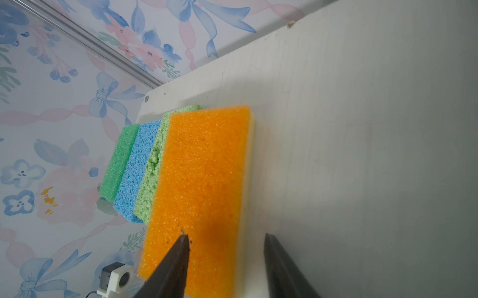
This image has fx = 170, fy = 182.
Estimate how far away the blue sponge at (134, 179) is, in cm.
22.1
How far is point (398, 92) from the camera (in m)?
0.082
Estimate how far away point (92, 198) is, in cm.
56.3
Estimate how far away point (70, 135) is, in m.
0.516
